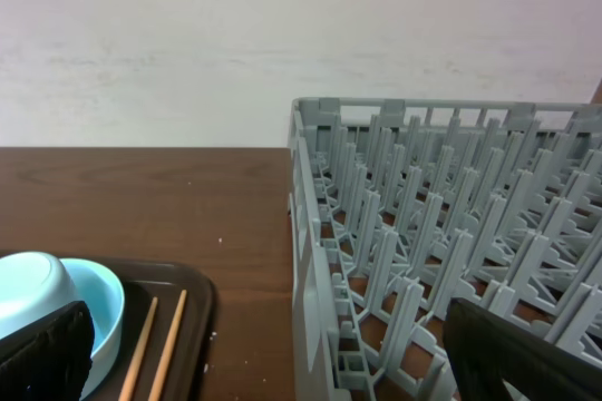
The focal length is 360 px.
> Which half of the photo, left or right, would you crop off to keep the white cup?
right
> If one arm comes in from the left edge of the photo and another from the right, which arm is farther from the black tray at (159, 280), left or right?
right
